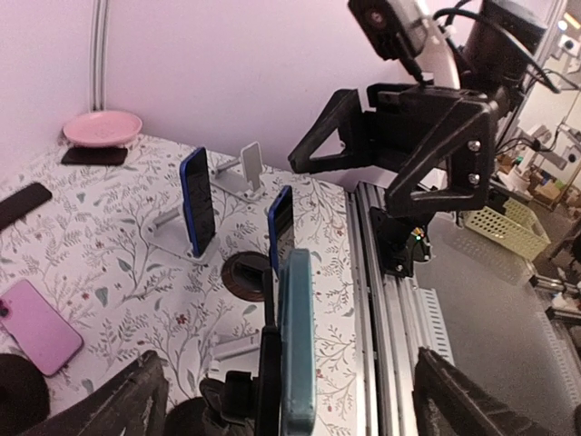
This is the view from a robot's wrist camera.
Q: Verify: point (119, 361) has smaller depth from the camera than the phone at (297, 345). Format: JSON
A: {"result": false}
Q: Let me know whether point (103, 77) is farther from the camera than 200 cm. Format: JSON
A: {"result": false}
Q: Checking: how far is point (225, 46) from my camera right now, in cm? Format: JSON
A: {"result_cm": 60.8}
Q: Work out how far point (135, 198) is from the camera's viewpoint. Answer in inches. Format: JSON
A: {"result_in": 20.3}
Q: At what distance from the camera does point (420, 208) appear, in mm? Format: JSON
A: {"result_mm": 154}
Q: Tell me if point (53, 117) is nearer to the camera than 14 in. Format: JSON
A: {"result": false}
